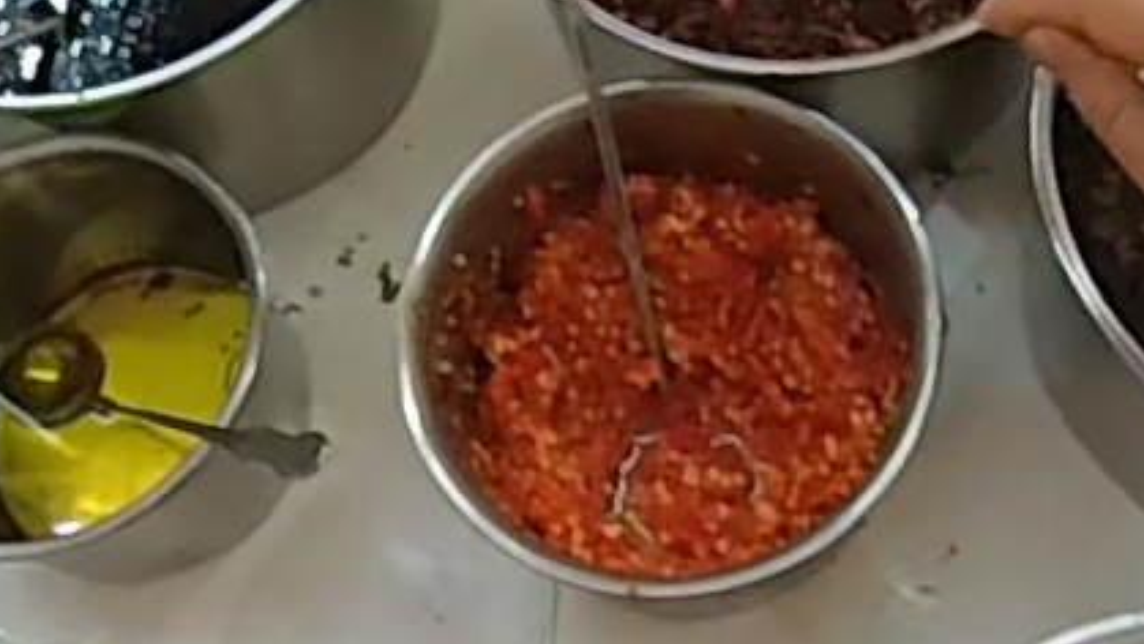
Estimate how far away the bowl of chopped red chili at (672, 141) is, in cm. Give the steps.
Edges: (396, 343), (945, 343)
True size: about 17.9 cm
Size in the image = 945 - 396 = 549 px
Focal length: about 1580 px
Depth = focal length * true size / size in the image = 1580 * 17.9 / 549 = 51.5 cm
